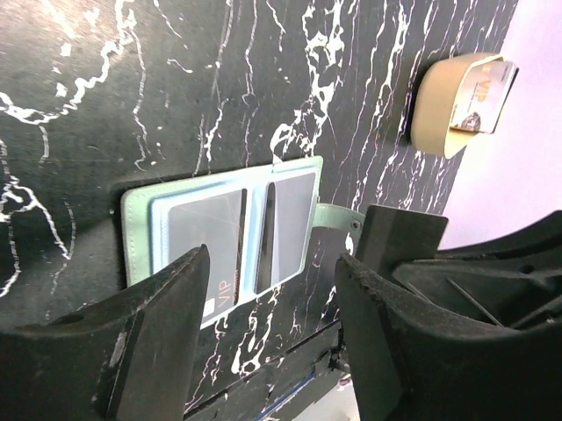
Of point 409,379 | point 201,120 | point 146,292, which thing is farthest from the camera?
point 201,120

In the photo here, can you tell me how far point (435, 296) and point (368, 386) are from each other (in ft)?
0.566

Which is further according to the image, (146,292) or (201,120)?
(201,120)

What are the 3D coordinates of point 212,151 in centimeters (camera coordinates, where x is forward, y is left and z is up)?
(18.8, 3.4, 3.4)

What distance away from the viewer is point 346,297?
12.4 centimetres

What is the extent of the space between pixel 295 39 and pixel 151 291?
0.574 ft

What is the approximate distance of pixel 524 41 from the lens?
1.922 feet

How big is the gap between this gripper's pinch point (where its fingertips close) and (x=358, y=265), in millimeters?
41

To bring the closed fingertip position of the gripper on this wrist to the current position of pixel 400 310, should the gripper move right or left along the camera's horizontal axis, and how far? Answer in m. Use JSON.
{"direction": "right", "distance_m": 0.032}

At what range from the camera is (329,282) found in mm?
365

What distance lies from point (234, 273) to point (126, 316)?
0.478 feet

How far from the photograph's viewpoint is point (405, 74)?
33.4 centimetres

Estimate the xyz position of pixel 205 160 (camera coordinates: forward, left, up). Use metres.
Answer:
(0.186, 0.037, 0.028)

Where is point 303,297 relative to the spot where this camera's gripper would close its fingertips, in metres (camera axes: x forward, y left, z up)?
(0.181, -0.029, -0.063)

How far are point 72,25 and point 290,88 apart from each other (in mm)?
127

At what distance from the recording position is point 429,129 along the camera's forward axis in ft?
1.190

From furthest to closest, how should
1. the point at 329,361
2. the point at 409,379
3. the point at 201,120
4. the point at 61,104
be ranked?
the point at 329,361 > the point at 201,120 > the point at 61,104 > the point at 409,379

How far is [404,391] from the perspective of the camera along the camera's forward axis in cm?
6.9

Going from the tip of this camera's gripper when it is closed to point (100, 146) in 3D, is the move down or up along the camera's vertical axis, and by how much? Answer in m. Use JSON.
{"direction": "up", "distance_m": 0.047}

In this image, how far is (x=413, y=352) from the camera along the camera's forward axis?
0.065 meters

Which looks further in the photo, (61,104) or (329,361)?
(329,361)

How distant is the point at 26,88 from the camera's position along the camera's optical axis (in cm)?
11.7

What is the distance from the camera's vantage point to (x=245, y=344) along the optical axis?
280mm

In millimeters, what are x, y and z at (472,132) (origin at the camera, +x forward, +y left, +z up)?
(461, -268, 109)

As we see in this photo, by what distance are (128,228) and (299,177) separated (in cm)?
12.6

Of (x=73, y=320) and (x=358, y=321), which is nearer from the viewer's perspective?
(x=73, y=320)

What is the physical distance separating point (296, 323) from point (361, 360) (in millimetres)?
242
